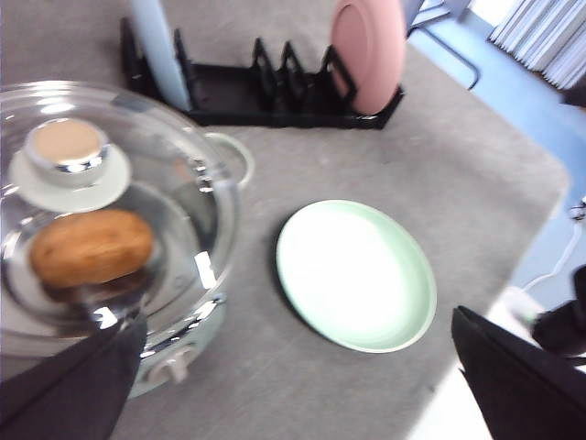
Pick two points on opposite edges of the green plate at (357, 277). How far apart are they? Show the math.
Physical size ≈ 20.8 cm
Edge pixels: (294, 214), (418, 338)
Size in the image = √((418 − 294)² + (338 − 214)²) = 175 px
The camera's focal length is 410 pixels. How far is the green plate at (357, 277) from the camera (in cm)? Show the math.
Depth = focal length × physical size / size in the image = 410 × 20.8 / 175 = 48.7 cm
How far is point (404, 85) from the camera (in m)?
0.848
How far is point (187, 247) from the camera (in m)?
0.434
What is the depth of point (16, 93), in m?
0.340
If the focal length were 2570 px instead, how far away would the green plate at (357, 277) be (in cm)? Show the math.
Depth = focal length × physical size / size in the image = 2570 × 20.8 / 175 = 305.5 cm
